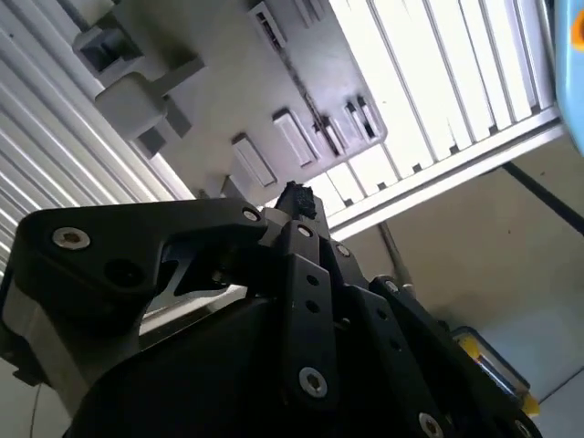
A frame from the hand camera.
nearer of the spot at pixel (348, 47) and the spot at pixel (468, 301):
spot at pixel (348, 47)
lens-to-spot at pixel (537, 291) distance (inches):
60.7
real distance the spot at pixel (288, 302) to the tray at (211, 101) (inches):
11.5
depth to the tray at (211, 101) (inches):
13.1
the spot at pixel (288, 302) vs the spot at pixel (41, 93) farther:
spot at pixel (41, 93)
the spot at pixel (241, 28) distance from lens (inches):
11.8
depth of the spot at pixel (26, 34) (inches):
12.1
